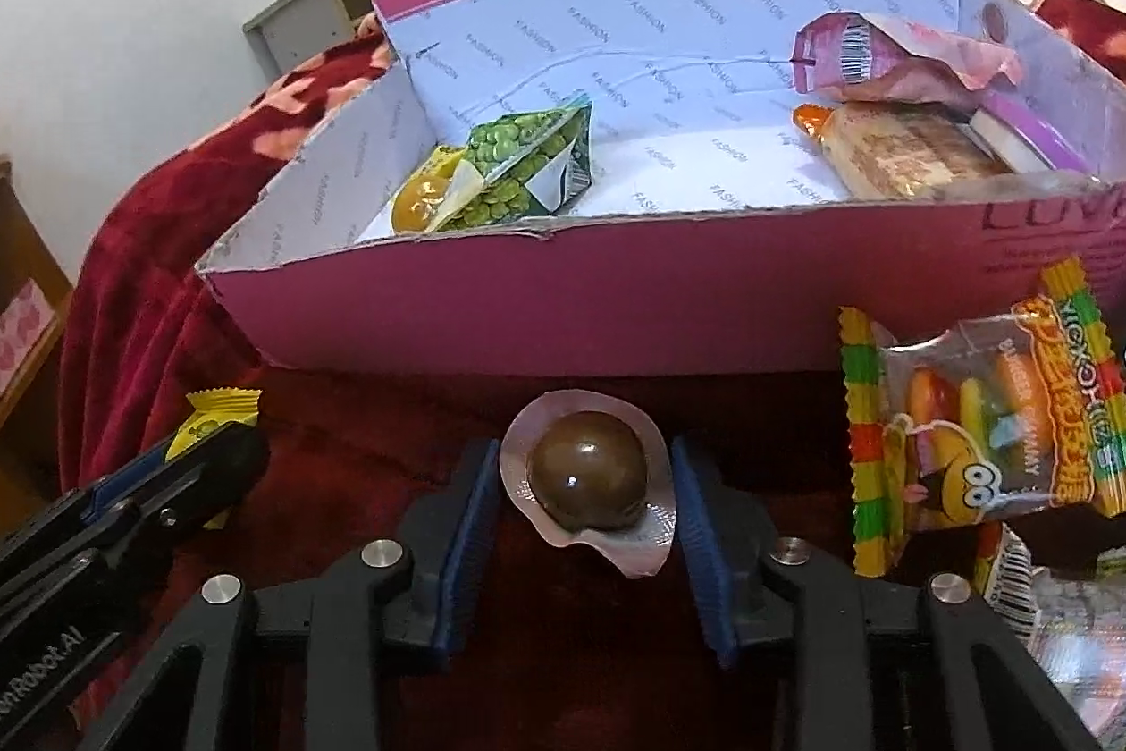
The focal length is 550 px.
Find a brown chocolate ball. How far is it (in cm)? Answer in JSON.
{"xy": [585, 463], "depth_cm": 10.7}
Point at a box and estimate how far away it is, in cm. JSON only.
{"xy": [714, 249], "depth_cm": 9.6}
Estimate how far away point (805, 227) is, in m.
0.09
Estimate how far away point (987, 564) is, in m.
0.07
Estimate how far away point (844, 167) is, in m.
0.15
